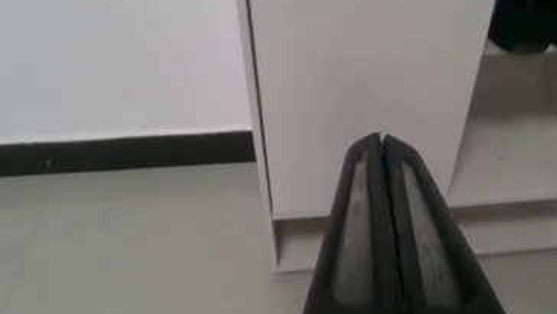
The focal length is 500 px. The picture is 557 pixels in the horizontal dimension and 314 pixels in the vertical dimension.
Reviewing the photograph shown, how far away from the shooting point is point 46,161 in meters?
1.039

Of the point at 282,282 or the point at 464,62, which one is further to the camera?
the point at 282,282

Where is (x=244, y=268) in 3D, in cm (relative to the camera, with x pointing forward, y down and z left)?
(88.3, 19.4, 5.7)

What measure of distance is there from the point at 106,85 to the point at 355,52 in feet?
1.777

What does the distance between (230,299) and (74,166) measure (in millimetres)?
435

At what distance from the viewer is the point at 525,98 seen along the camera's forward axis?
91.6 cm

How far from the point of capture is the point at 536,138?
2.774 ft

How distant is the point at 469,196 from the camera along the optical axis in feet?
2.524

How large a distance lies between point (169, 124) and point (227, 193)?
172 mm

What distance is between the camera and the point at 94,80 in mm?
931

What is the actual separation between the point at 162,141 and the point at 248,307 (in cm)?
37.5

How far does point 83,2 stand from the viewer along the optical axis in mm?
834

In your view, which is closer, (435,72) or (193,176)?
(435,72)

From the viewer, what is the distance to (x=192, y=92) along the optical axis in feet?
3.122

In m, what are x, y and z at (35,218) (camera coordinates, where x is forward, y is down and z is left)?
(0.988, 0.114, 0.443)

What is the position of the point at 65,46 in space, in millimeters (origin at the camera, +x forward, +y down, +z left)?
(886, -181, 347)

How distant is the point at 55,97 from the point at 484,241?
2.656 ft

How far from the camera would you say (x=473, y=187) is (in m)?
0.782

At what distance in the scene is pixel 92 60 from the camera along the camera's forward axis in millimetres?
904

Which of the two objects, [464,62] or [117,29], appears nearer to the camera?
[464,62]

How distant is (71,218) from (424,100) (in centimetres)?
69.7
